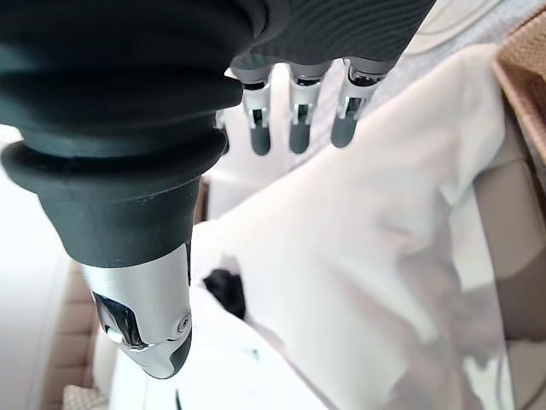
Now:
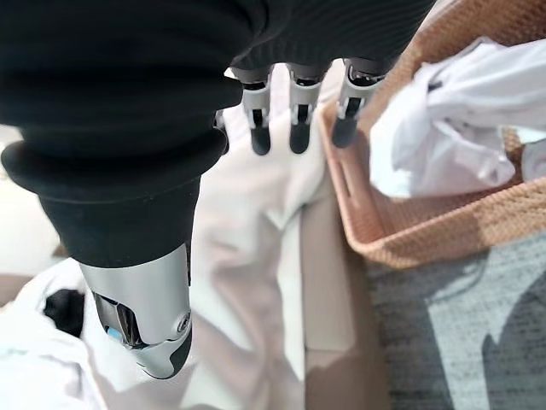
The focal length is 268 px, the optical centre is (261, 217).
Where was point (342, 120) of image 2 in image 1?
on the gripper
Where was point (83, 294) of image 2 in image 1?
[237, 274]
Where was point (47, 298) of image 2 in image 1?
[204, 280]
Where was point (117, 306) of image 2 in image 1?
on the gripper
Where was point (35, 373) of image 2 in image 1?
[216, 349]
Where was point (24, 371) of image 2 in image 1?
[204, 346]
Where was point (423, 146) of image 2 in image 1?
out of view
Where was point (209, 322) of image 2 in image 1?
[393, 312]
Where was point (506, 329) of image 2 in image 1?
out of view
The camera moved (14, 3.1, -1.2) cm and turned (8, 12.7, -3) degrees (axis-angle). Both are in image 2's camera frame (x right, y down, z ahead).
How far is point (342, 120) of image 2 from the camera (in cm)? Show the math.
Match in image 1: it moves with the camera, so can't triangulate
Depth by eye ≈ 14.8 cm
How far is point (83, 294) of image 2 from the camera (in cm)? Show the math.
Match in image 1: (237, 274)
Lens distortion: small
Without the rotation = (237, 274) rotated by (-8, -12.7, 3) degrees = (168, 315)
Shift in x = 168 - 83 = 85 px
Pixels from centre = 168 - 261 = -93 px
Depth = (focal length · move right - pixels from centre · move ahead) / shift = (268 · 14 - (-93) · (-1.2)) / 85 = (3752 - 111.6) / 85 = 3640.4 / 85 = 42.8 cm
